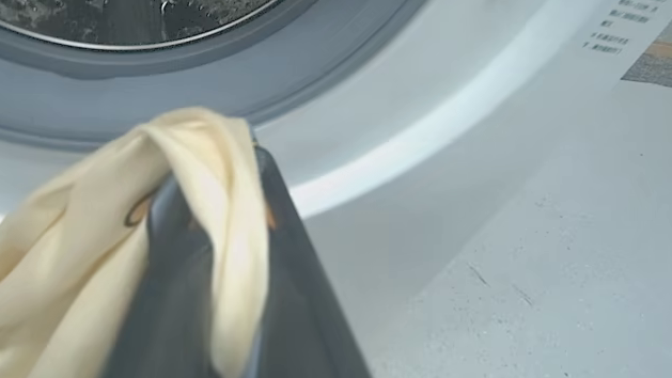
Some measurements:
**Question:** What distance is pixel (420, 189) from the camera at in cm? A rough figure will do.
**Answer:** about 38cm

**Question:** Can you tell how far pixel (469, 295) is from the camera in cm? A rough figure will do.
**Answer:** about 76cm

**Question:** So how far is pixel (596, 243) from pixel (488, 169) in cm? A rough figure will do.
**Answer:** about 62cm

**Question:** does the camera sit more than 66cm from pixel (352, 38)
(Y/N)
**Answer:** N

**Question:** Report the point-to-point distance between pixel (27, 122) and pixel (420, 189). (in cm) A rough figure will do.
**Answer:** about 26cm

**Question:** how far between pixel (352, 38) and pixel (370, 128)
(in cm) A rough figure will do.
**Answer:** about 8cm

**Question:** Determine whether pixel (370, 128) or pixel (27, 122) is closer to the camera.
**Answer:** pixel (27, 122)

**Question:** Am I right that pixel (488, 169) is closer to the camera than pixel (596, 243), or not? (Y/N)
**Answer:** Y

